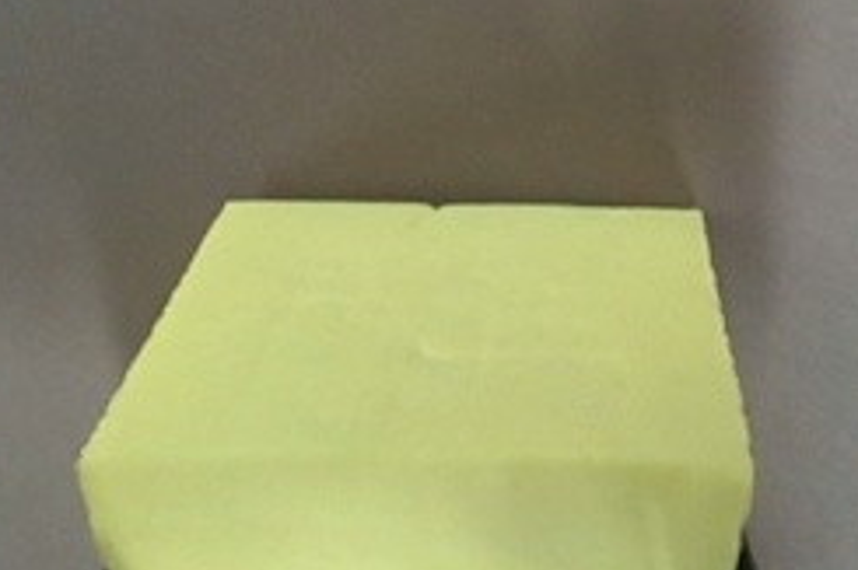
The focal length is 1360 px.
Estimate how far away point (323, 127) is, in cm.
17.8
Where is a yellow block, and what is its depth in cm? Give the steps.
Pixel: (418, 459)
Edge pixels: (110, 568), (730, 568)
Apparent span = 730 - 110 = 620 px
Actual span ≈ 5.8 cm
Depth = focal length × actual span / apparent span = 1360 × 5.8 / 620 = 12.7 cm
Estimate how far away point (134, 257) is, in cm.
18.7
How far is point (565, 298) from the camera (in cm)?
15.0
